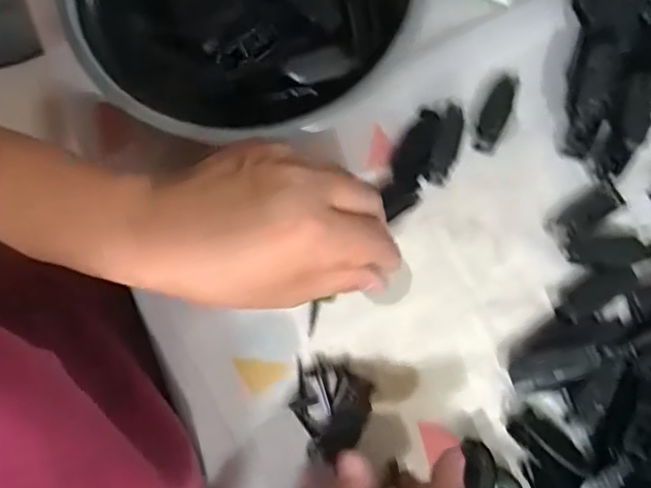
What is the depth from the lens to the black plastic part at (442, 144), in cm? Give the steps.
Edges: (455, 104), (435, 184)
Real size parallel to the image plane ≈ 5.1 cm
Apparent size = √((455 - 435)² + (184 - 104)²) = 82 px
Focal length ≈ 580 px
Distance from the camera = focal length × real size / apparent size = 580 × 5.1 / 82 = 36.1 cm
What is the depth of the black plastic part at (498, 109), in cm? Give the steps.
Edges: (511, 75), (479, 151)
Real size parallel to the image plane ≈ 5.1 cm
Apparent size = √((511 - 479)² + (151 - 75)²) = 82 px
Distance from the camera = focal length × real size / apparent size = 580 × 5.1 / 82 = 36.1 cm
